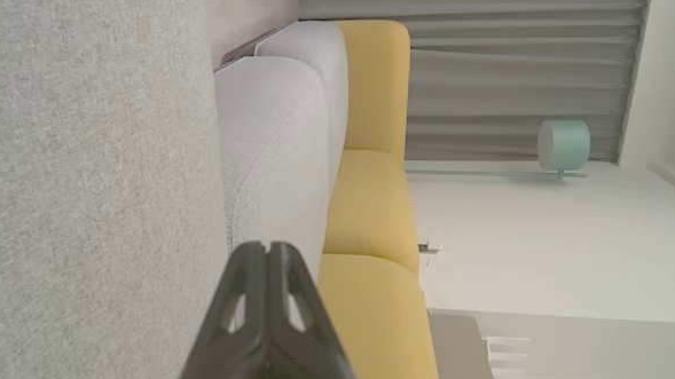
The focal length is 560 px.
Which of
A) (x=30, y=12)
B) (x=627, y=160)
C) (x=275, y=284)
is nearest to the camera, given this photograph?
(x=275, y=284)

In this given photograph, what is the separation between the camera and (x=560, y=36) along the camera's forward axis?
144.99 inches

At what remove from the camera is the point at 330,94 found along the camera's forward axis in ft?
5.990

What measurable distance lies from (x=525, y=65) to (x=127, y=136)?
3.801 meters

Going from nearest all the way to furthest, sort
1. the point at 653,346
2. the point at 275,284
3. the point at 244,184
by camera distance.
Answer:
the point at 275,284 < the point at 244,184 < the point at 653,346

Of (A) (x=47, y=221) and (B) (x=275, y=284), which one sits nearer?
(B) (x=275, y=284)

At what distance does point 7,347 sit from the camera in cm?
16.3

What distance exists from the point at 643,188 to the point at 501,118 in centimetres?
92.6

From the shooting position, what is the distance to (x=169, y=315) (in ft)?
0.971

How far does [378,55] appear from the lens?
288.4 cm

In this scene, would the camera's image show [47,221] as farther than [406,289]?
No

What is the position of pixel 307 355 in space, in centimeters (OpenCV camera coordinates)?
(-0.4, 2.2, 7.4)

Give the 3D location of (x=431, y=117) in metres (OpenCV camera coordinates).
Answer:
(0.616, -0.483, 3.897)

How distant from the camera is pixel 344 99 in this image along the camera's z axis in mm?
2476

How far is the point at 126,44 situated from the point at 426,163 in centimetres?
370.4

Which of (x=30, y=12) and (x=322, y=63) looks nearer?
(x=30, y=12)

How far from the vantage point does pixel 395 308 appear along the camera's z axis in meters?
1.518

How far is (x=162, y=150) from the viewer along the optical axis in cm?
29.2

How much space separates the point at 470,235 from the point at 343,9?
175.3 cm

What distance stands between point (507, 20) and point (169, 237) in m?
3.705

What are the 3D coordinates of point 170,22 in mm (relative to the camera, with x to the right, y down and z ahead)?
(-94, -95, 309)

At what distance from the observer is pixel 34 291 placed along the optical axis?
177mm

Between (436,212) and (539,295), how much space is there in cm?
89.7
